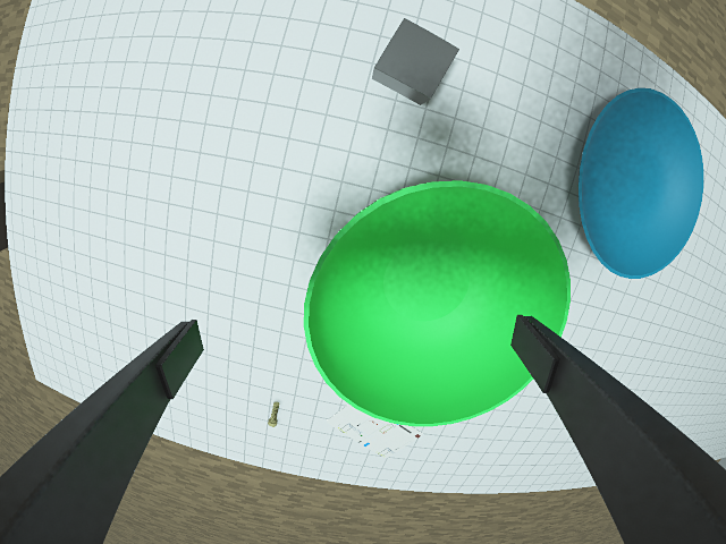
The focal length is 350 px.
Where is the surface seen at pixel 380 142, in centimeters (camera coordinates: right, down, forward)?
(1.2, -9.1, 23.5)

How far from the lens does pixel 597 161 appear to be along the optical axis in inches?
9.16

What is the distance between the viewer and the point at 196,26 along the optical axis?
199mm

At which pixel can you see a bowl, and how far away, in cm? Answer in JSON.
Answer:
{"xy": [433, 302], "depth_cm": 27.5}

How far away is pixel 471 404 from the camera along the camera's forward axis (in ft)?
0.792

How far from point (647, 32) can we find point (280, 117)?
5.325 feet

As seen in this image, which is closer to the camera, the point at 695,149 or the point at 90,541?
the point at 90,541

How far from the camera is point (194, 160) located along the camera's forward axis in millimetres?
236

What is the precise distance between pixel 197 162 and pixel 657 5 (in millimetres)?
1820

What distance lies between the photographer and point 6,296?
1254mm

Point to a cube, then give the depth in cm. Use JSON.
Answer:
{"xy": [414, 62], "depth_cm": 18.2}

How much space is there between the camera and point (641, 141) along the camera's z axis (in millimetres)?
224

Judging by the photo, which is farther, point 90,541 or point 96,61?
point 96,61

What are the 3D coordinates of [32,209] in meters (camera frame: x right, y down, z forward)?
(-0.335, -0.064, 0.242)

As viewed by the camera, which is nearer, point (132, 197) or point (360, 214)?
point (360, 214)

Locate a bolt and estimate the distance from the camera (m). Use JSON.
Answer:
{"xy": [273, 415], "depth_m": 0.313}

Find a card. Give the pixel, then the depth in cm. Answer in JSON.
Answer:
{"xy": [373, 431], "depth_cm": 32.9}

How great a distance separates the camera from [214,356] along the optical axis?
0.298 meters

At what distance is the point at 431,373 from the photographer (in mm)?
269

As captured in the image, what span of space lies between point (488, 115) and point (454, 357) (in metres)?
0.189

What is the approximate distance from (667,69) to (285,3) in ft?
1.110
